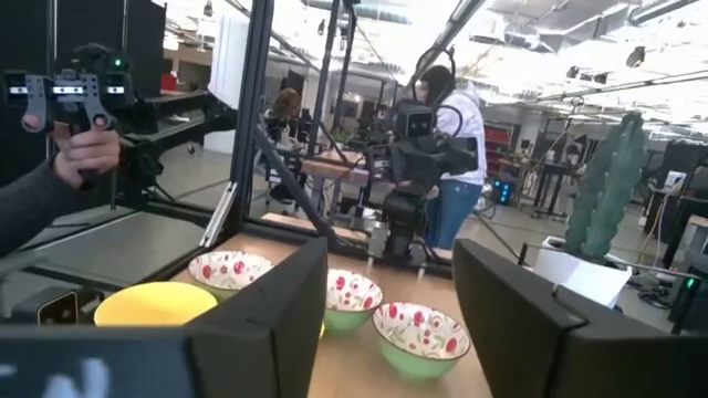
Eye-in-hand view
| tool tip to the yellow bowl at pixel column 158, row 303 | 42.9 cm |
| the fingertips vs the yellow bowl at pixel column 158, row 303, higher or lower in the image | higher |
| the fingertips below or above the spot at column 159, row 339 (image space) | above |
